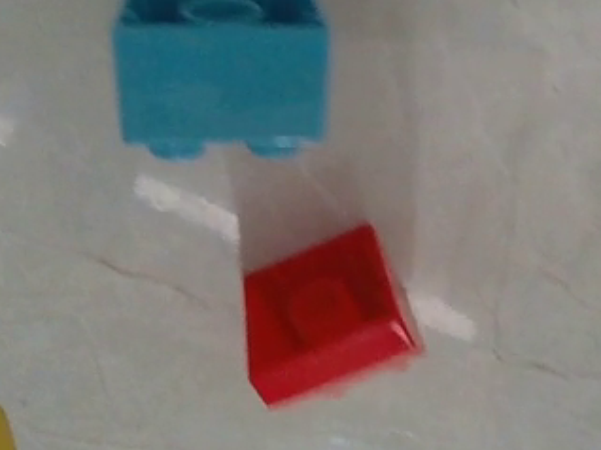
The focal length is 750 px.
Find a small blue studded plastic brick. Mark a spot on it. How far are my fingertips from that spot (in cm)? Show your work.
Where the fingertips would meet: at (356, 442), depth ≈ 9.3 cm
Small blue studded plastic brick: at (220, 53), depth ≈ 10.9 cm
Forward = object depth - fingertip depth = 10.9 - 9.3 = 1.6 cm
Right of the fingertips ≈ -2.0 cm
Down from the fingertips ≈ -5.1 cm
Total distance = √(forward² + right² + down²) = √(1.6² + (-2.0)² + (-5.1)²) = 5.7 cm
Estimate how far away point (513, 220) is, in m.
0.17
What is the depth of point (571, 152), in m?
0.17
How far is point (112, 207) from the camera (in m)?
0.15
